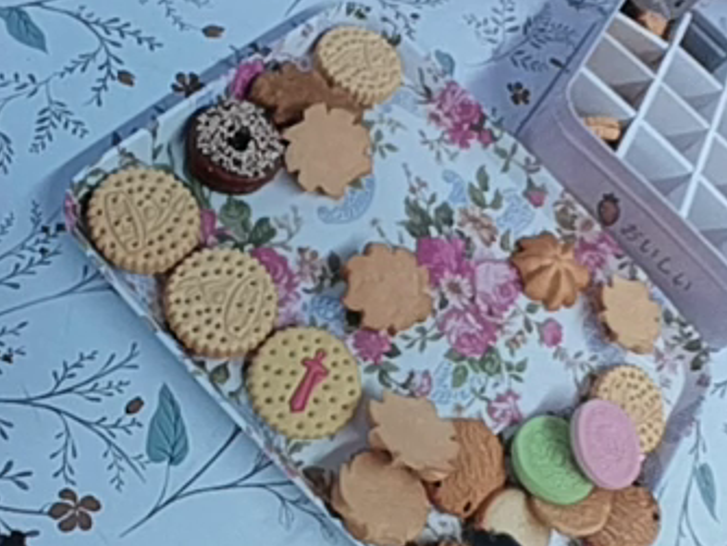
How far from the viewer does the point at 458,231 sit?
0.370 metres

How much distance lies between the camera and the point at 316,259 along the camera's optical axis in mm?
336

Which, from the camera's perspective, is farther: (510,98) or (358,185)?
(510,98)

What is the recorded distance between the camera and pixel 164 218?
30.4 cm

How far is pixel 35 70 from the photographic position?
0.323m

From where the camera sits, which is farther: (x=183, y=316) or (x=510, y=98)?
(x=510, y=98)

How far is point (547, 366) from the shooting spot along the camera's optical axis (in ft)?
1.178

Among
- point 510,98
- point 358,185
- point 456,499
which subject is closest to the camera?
point 456,499

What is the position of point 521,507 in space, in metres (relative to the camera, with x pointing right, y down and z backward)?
(0.071, 0.104, -0.315)

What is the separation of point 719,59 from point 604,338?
22.5cm

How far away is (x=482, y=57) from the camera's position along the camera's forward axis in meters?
0.431

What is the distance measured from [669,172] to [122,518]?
321 mm

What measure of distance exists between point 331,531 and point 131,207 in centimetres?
16.0

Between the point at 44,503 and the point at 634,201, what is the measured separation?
31.0cm

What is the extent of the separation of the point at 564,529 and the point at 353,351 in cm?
12.5

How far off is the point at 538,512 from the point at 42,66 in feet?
1.020

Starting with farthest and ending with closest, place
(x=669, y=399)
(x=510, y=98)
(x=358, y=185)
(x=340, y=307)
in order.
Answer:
1. (x=510, y=98)
2. (x=669, y=399)
3. (x=358, y=185)
4. (x=340, y=307)

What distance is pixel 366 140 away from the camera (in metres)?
0.349

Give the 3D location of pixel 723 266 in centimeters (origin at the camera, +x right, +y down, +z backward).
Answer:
(18.8, 0.0, -35.8)

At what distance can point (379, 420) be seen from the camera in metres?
0.297

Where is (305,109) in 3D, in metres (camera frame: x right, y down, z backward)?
(-0.027, -0.079, -0.352)

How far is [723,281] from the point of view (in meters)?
0.364

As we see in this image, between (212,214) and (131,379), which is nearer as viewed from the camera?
(131,379)
